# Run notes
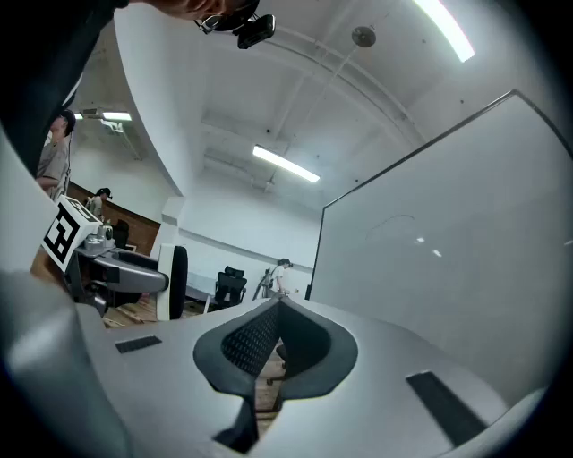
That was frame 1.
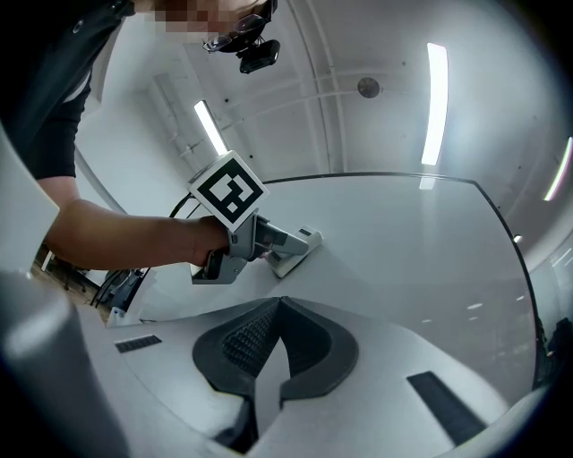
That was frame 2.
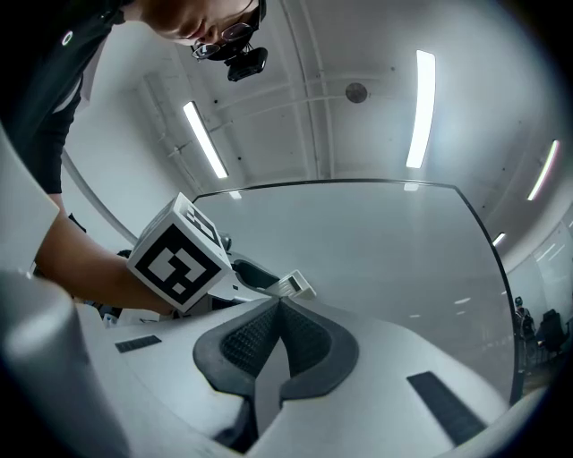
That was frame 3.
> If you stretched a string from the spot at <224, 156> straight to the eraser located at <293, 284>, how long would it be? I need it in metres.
2.89 m.
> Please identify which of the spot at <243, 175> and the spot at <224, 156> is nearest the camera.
The spot at <224, 156>.
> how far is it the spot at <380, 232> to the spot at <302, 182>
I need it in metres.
0.33 m.
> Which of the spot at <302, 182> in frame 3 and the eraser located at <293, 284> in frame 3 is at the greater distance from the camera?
The spot at <302, 182> in frame 3.
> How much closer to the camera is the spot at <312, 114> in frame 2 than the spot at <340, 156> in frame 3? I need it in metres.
0.50 m.
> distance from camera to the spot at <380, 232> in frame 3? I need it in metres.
0.27 m.
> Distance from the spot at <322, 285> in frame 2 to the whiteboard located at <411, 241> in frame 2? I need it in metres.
0.19 m.
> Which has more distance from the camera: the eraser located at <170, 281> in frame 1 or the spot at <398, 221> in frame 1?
The spot at <398, 221> in frame 1.
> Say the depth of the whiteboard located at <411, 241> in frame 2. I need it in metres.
0.20 m.
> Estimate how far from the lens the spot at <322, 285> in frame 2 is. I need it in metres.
0.21 m.
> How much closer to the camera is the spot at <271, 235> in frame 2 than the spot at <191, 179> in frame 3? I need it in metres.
2.44 m.
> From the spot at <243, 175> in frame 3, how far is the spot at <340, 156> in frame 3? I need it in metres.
1.94 m.
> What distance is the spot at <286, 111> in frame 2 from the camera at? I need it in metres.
1.68 m.
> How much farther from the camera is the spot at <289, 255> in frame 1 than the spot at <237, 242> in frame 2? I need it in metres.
3.29 m.
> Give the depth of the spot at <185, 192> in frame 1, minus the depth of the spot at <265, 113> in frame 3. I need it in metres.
0.90 m.
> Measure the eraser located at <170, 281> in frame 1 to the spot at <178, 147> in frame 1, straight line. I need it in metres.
2.70 m.
